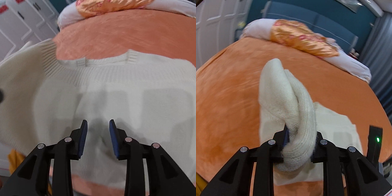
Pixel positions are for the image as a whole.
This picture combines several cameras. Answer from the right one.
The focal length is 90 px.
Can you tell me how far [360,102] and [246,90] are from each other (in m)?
0.716

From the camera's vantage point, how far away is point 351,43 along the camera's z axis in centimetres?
142.9

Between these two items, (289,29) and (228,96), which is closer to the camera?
(228,96)

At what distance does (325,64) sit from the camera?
81.5 cm

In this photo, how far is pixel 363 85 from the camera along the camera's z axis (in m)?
0.869

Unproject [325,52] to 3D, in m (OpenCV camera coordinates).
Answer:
(0.308, -0.455, 0.807)

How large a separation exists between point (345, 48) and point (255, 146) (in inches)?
81.89

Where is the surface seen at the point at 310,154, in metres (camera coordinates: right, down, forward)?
(0.013, 0.047, 0.067)

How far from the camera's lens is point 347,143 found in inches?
10.32

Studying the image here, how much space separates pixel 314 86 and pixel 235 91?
0.381 m

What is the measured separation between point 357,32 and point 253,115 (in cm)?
234.1

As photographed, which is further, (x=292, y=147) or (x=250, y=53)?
(x=250, y=53)

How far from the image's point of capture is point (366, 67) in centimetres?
100.9

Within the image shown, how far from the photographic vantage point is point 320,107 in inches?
14.47

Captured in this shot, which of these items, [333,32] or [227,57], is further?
[333,32]

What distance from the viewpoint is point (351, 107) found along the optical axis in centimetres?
47.6

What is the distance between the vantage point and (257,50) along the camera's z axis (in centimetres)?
59.8
